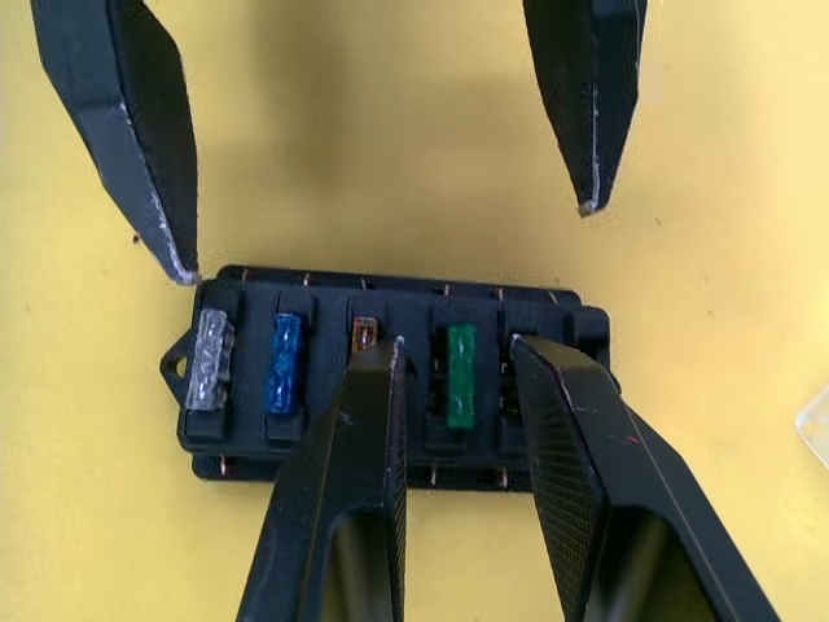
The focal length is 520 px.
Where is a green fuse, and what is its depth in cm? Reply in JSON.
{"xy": [459, 377], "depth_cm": 10.5}
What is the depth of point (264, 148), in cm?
13.5
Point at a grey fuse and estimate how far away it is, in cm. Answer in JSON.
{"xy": [207, 358], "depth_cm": 10.1}
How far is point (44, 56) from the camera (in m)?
0.076
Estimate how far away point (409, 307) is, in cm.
11.2
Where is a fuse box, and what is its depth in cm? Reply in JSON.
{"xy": [424, 443], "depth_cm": 10.6}
